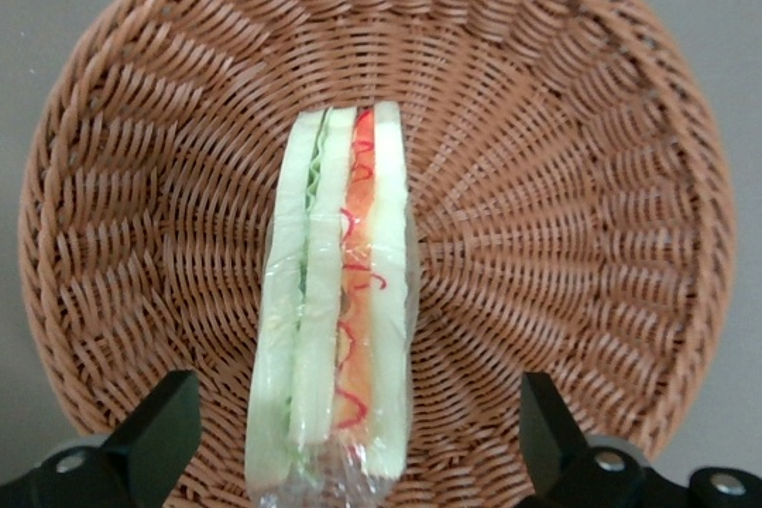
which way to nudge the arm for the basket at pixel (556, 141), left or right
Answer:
right
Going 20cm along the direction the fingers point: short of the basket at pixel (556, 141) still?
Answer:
no
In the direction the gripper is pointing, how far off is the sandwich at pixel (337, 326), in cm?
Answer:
1.5cm
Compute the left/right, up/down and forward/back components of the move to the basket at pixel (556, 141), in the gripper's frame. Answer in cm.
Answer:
right by 8.5cm, up by 6.5cm and forward by 10.8cm
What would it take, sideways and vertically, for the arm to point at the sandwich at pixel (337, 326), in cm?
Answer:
left by 0.9cm and up by 1.1cm
